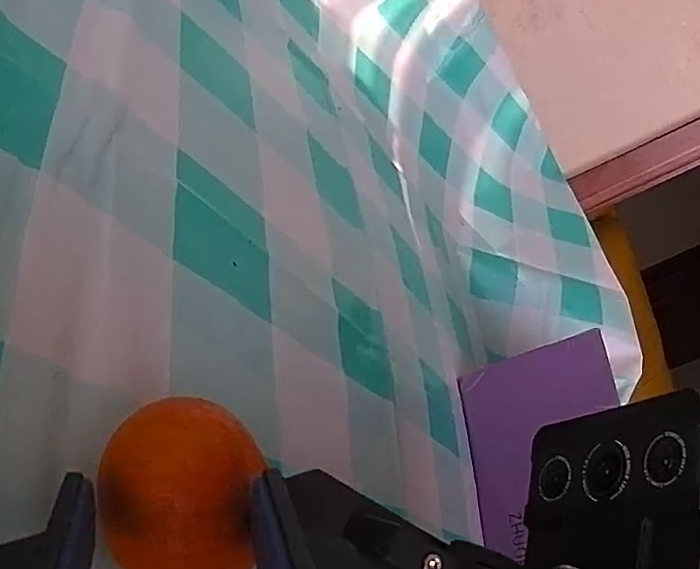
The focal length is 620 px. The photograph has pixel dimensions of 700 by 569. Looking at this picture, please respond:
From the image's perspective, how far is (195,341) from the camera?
0.640ft

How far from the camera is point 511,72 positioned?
74.0cm

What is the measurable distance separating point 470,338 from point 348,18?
334 millimetres

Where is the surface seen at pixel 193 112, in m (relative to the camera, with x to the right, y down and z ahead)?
(-0.066, -0.077, 0.259)

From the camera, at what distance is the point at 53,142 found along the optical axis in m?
0.168

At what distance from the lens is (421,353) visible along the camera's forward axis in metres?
0.419

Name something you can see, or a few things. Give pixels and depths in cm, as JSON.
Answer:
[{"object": "purple box", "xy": [503, 428], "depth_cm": 44.2}, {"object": "small round orange fruit", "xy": [181, 484], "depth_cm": 11.8}]

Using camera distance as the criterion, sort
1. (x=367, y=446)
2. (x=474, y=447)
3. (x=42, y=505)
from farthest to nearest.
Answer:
(x=474, y=447)
(x=367, y=446)
(x=42, y=505)

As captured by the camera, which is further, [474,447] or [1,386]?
[474,447]

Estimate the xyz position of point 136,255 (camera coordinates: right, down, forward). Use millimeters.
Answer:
(-66, -10, 184)

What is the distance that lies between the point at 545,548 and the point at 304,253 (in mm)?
175

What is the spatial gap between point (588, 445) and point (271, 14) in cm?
37.5

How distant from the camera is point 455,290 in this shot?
607 millimetres

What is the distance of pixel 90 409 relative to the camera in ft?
0.467

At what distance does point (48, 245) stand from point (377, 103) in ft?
1.616

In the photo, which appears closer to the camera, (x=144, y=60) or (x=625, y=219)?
(x=144, y=60)

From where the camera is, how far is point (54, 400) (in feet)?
0.437

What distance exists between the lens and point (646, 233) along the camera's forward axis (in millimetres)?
4729
